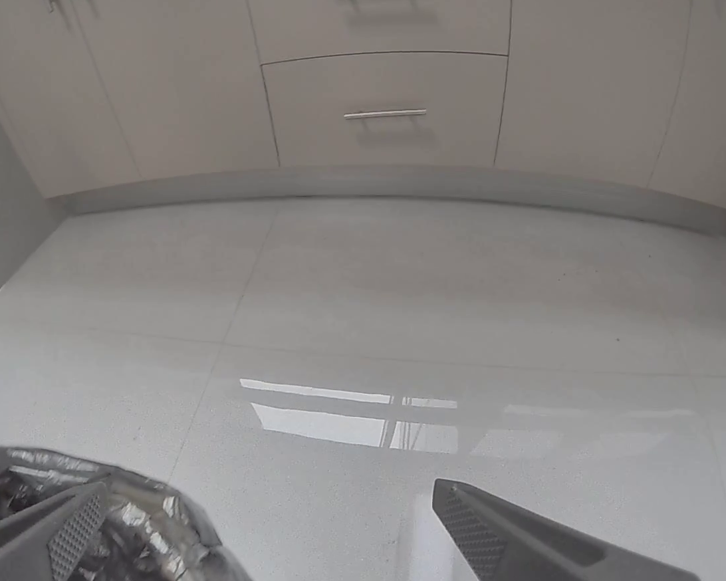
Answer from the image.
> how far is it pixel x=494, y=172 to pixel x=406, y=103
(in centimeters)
25.8
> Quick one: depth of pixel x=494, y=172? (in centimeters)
75.8
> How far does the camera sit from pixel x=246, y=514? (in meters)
0.341
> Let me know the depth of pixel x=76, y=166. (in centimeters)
69.9
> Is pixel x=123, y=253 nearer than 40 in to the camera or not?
yep
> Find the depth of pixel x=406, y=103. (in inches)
24.8
